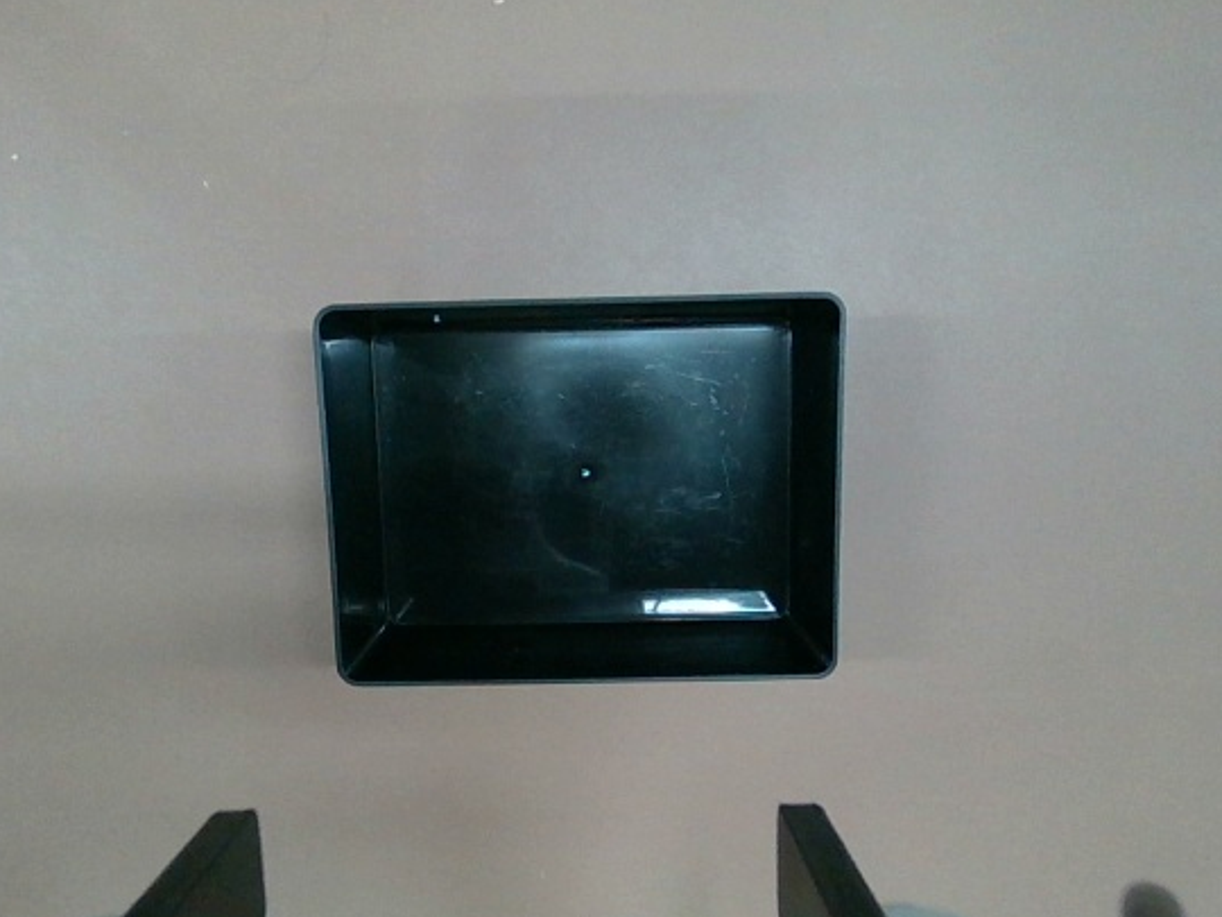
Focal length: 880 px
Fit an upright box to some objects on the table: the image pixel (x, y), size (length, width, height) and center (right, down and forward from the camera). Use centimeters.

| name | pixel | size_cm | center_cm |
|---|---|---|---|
| black plastic tray | [616, 487] | [33.5, 25.1, 7.5] | [-1.9, 1.9, 60.7] |

